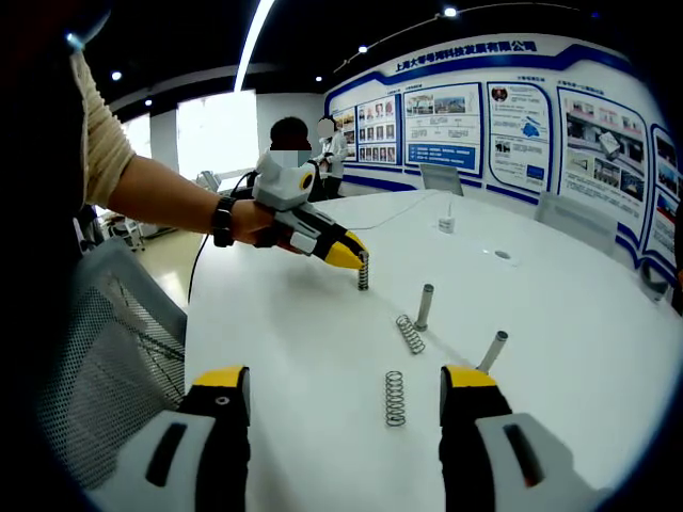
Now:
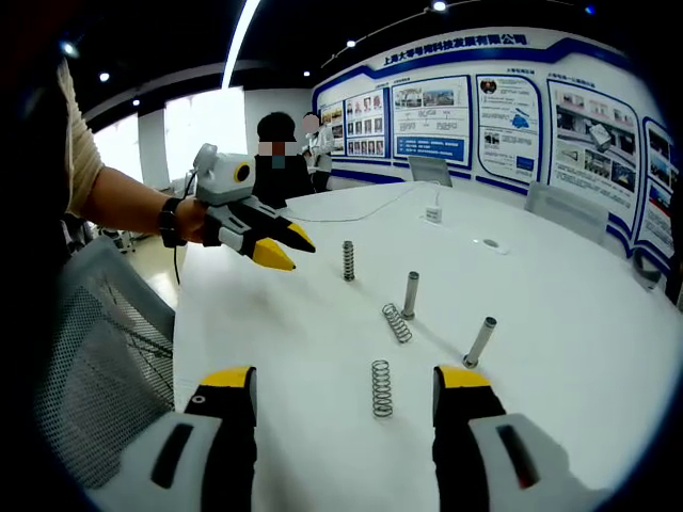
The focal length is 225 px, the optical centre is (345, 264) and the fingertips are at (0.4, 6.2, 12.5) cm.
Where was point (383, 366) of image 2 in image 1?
[397, 377]
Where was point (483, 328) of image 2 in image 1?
[495, 341]
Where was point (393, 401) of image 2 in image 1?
[405, 411]
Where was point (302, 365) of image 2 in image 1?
[314, 373]
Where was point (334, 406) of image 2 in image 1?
[347, 415]
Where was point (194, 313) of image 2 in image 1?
[207, 316]
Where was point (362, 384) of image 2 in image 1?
[374, 394]
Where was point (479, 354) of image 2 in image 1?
[490, 367]
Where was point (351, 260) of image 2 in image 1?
[366, 270]
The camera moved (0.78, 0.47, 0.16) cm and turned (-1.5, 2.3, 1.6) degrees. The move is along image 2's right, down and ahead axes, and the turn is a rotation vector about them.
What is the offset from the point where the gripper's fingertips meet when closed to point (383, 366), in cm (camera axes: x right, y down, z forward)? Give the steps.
In image 1: (397, 377)
Lens distortion: too large to triangulate
Depth ≈ 19.4 cm
Right of the camera ≈ 3.6 cm
Down from the camera ≈ 9.6 cm
Offset = (right, down, depth) - fingertips = (3.6, 9.6, 19.4) - (0.4, 6.2, 12.5) = (3.2, 3.4, 6.9) cm
Is that point where the fingertips would close? no
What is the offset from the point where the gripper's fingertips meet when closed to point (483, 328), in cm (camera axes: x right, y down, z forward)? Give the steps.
In image 1: (495, 341)
Lens distortion: too large to triangulate
Depth ≈ 15.9 cm
Right of the camera ≈ 11.7 cm
Down from the camera ≈ 5.4 cm
Offset = (right, down, depth) - fingertips = (11.7, 5.4, 15.9) - (0.4, 6.2, 12.5) = (11.3, -0.8, 3.4) cm
Is that point where the fingertips would close? no
